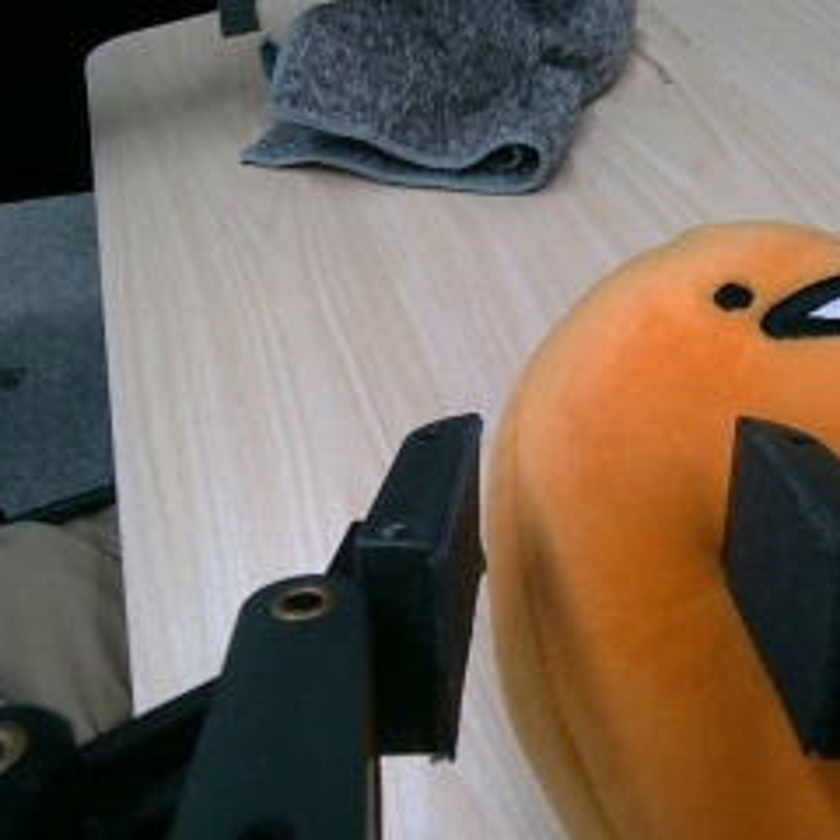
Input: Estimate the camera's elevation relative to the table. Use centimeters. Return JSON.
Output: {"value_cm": 19.4}
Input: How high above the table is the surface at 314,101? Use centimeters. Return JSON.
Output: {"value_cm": 3.5}
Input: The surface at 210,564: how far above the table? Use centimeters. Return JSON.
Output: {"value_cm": 0.0}
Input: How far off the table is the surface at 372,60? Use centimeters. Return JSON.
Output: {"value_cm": 4.1}
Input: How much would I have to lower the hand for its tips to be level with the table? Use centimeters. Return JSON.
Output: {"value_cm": 10.0}
